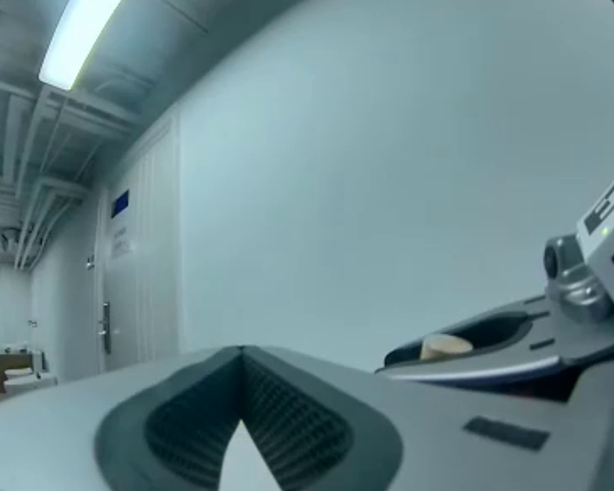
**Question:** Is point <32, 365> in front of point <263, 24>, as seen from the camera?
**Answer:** No.

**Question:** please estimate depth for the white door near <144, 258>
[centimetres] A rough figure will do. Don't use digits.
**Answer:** Ninety-seven centimetres.

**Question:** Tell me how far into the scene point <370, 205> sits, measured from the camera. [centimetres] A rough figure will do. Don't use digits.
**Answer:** Sixty centimetres.

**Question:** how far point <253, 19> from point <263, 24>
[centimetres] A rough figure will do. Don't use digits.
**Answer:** Ten centimetres.

